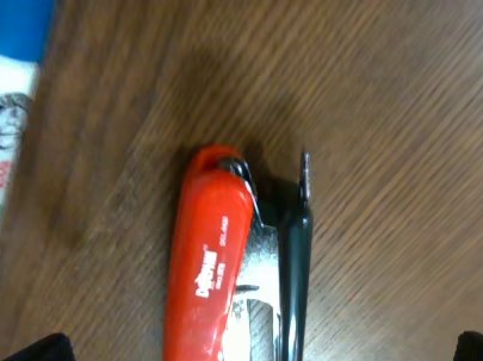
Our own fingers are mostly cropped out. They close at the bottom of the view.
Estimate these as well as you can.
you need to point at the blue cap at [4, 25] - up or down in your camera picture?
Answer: up
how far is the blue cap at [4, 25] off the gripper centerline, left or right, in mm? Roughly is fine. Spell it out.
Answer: left by forty-nine millimetres
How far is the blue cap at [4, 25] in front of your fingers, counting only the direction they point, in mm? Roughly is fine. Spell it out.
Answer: ten millimetres
